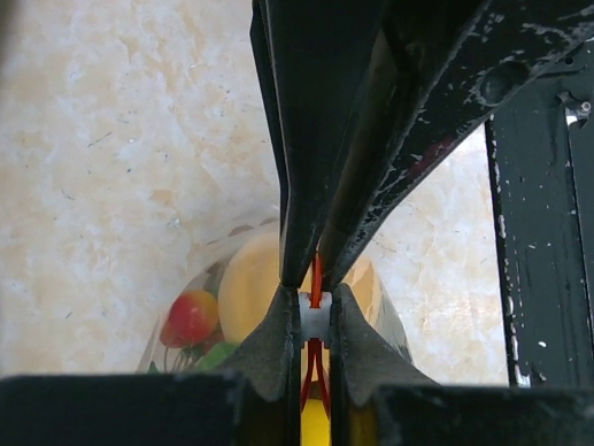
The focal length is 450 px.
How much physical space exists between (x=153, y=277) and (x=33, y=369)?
127mm

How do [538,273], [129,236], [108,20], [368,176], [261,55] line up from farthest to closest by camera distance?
[108,20]
[129,236]
[538,273]
[261,55]
[368,176]

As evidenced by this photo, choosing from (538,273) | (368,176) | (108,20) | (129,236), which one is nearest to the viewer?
(368,176)

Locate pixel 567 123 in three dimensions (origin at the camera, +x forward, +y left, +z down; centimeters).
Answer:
(35.9, -22.2, -8.2)

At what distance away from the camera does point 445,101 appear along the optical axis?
0.08 meters

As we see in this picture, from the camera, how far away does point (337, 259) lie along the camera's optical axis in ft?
0.39

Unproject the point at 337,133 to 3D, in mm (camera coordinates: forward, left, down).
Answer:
(86, -8, -17)

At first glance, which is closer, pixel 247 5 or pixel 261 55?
pixel 261 55

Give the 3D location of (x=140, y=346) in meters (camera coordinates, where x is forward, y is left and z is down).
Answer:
(0.375, 0.130, 0.103)

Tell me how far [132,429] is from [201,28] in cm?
42.2

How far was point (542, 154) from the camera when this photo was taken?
0.36 metres

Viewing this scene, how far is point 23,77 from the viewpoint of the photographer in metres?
0.41

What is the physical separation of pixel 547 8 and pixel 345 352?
0.07 meters

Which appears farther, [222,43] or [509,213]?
[222,43]

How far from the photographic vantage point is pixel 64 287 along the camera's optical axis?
38.7 cm

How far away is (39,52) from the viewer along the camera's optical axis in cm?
41.5

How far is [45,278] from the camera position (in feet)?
1.28

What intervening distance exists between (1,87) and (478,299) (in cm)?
45.3

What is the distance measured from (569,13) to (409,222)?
0.31m

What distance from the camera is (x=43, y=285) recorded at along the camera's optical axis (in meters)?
0.39

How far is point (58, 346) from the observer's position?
0.38m

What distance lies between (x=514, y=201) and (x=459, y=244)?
2.25 inches

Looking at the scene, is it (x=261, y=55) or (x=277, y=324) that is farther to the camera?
(x=261, y=55)
